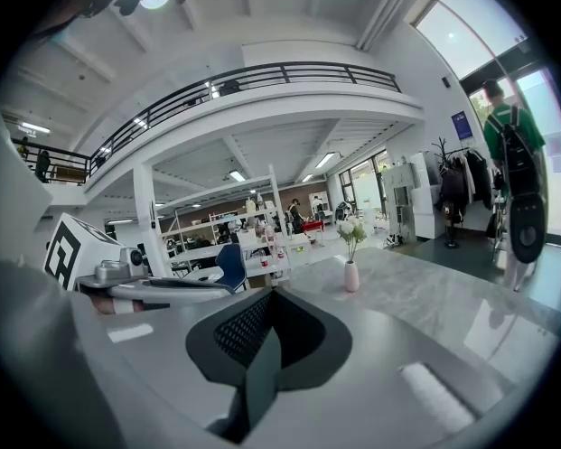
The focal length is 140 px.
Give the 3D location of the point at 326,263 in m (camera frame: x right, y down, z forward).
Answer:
(0.282, 0.238, 0.806)

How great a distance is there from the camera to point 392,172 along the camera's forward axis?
102.34 inches

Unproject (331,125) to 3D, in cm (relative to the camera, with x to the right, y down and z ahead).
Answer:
(98.3, -186.1, 215.4)

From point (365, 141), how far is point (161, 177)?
5525 mm

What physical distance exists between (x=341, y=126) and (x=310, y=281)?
3.217m

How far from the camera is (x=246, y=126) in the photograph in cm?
158.0

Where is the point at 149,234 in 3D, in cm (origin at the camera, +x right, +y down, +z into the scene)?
(-199.0, 16.7, 159.7)

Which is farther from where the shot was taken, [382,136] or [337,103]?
[382,136]

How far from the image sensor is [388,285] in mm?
450

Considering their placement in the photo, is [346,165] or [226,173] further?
[346,165]

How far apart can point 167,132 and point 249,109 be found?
4.197ft

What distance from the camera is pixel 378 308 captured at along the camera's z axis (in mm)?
361

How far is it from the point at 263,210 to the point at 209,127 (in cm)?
136.4

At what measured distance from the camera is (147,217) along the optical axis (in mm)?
1589

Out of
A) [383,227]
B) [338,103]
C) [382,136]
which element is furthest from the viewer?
[383,227]

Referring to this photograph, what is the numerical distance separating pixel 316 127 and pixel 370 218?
3318 mm

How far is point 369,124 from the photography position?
7.789 feet

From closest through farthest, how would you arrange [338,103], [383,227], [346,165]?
[338,103], [383,227], [346,165]

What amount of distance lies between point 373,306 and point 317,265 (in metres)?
0.450

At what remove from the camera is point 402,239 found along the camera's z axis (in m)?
2.557

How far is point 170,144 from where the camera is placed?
146.3 cm

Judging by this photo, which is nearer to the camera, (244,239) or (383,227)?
(244,239)

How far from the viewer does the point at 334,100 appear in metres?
1.492
